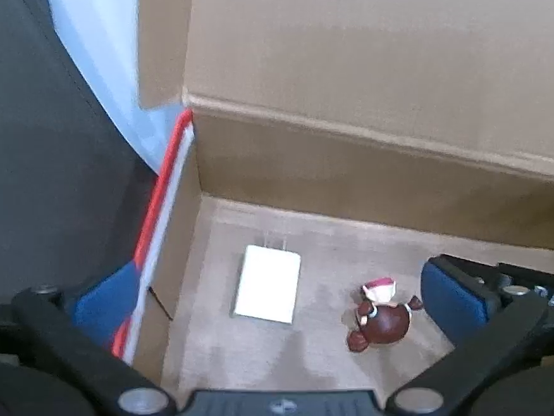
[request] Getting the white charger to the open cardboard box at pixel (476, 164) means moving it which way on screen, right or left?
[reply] right
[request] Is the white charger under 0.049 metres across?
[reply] yep
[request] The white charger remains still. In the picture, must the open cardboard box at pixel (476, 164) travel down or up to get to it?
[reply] down
